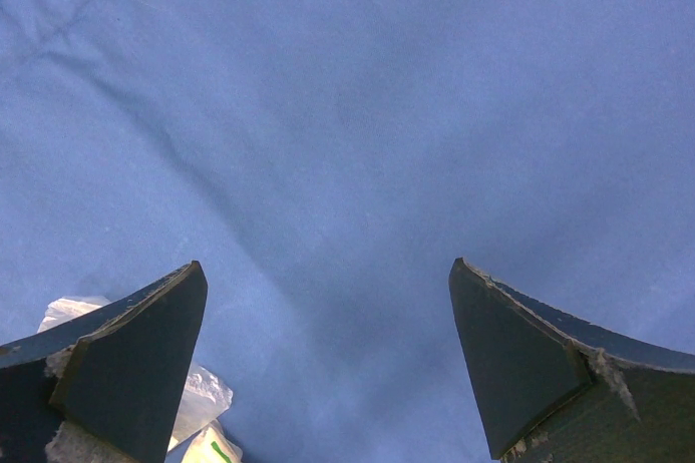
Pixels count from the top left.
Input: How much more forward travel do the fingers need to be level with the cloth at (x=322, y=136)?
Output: 9.4 centimetres.
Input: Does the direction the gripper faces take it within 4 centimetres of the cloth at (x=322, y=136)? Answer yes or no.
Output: Yes.
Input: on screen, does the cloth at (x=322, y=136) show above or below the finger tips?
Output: Above.
